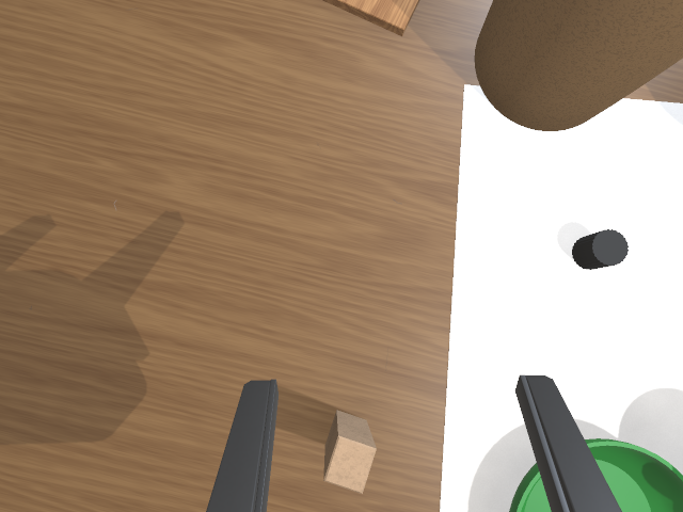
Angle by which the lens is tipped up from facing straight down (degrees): 7 degrees
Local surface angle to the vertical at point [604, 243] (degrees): 90 degrees
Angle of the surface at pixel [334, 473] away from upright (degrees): 89 degrees
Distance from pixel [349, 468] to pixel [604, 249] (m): 0.19 meters
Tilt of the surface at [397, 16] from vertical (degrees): 90 degrees
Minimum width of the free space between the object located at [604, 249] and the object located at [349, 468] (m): 0.16 meters
